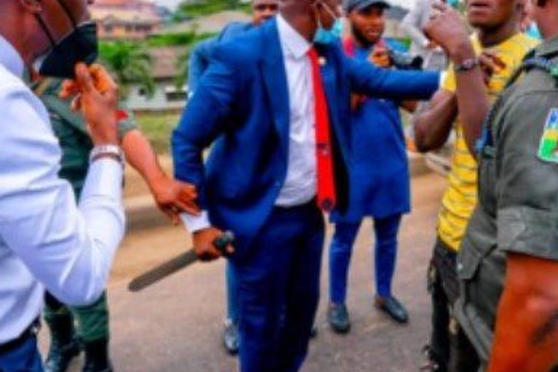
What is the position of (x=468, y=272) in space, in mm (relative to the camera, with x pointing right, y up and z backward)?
(485, -221, -1426)

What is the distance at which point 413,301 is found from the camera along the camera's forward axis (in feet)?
12.6

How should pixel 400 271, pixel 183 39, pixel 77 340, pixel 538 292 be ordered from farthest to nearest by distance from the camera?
pixel 183 39
pixel 400 271
pixel 77 340
pixel 538 292

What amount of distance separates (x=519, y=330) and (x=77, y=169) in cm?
241

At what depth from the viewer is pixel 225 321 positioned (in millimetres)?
3642

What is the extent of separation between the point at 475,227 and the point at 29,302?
1.12 meters

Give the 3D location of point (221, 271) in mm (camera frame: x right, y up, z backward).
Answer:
(-423, -646, -4416)

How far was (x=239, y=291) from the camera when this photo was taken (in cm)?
248

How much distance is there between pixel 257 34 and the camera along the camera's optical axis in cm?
237

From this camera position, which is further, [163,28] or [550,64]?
[163,28]

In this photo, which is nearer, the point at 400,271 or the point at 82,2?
the point at 82,2

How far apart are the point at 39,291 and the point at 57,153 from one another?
0.44m

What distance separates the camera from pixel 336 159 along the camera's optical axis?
252cm

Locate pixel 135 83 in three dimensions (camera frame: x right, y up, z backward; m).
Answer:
(-3.70, 2.68, -15.56)

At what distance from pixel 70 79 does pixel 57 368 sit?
2145 mm

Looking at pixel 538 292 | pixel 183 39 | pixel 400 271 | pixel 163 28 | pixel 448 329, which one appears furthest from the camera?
pixel 163 28

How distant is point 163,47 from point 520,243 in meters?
32.6

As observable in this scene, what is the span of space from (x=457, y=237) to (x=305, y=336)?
0.94 m

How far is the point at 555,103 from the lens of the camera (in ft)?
3.61

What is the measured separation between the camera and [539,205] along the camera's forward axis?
109cm

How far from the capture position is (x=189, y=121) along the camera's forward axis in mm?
2326

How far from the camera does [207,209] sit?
250 cm

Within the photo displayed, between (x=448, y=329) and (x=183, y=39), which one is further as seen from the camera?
(x=183, y=39)
